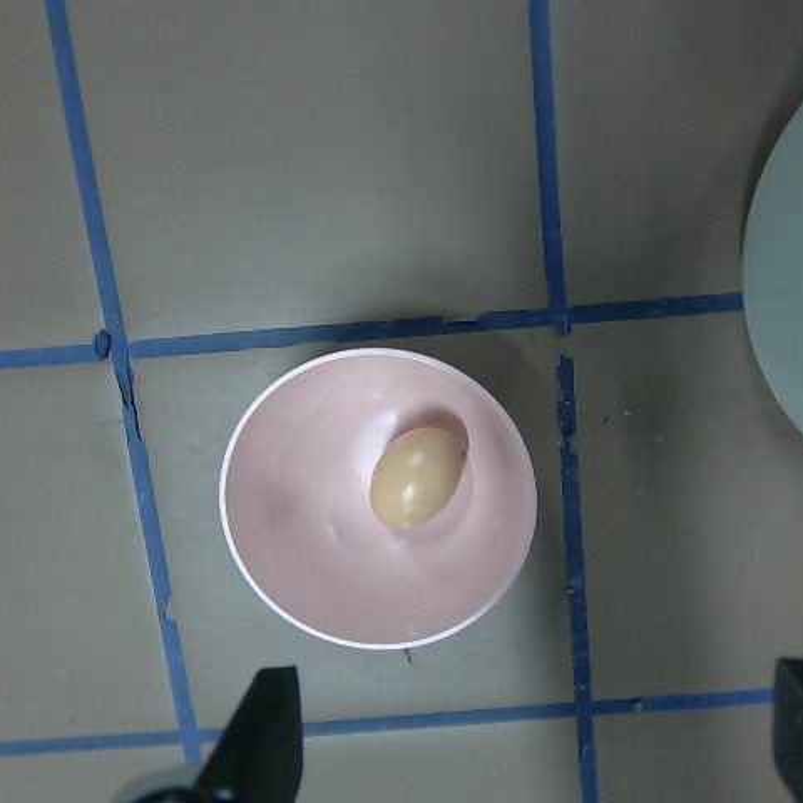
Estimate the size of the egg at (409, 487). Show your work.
Physical size ≈ 5.5 cm
Opposite edges: (388, 523), (444, 430)
Size in the image = √((444 - 388)² + (523 - 430)²) = 109 px
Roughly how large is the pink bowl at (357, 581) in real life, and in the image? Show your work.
Physical size ≈ 14.6 cm
Opposite edges: (219, 498), (536, 498)
Size in the image = 536 - 219 = 317 px
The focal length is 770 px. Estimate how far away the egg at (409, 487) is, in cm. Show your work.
Distance from the camera = focal length · physical size / size in the image = 770 · 5.5 / 109 = 38.9 cm
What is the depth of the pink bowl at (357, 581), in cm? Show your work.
Distance from the camera = focal length · physical size / size in the image = 770 · 14.6 / 317 = 35.5 cm
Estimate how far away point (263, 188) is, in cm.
38.3
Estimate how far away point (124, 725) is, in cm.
45.4
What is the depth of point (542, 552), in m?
0.430
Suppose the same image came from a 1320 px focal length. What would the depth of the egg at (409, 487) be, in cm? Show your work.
Distance from the camera = focal length · physical size / size in the image = 1320 · 5.5 / 109 = 66.6 cm
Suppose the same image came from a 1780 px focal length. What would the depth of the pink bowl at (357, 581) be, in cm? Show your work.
Distance from the camera = focal length · physical size / size in the image = 1780 · 14.6 / 317 = 82.0 cm
